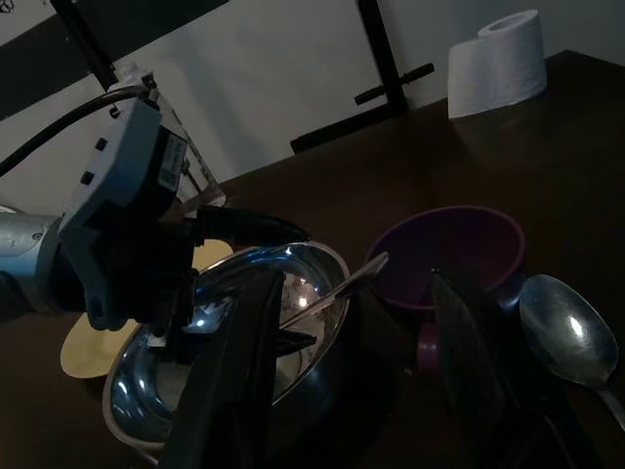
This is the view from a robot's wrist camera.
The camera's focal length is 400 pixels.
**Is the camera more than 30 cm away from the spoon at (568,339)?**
no

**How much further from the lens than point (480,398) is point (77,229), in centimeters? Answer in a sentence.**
The extra depth of point (77,229) over point (480,398) is 9.9 cm.

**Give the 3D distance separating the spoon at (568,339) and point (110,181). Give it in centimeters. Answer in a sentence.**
Taking depth into account, the spoon at (568,339) and point (110,181) are 23.0 cm apart.

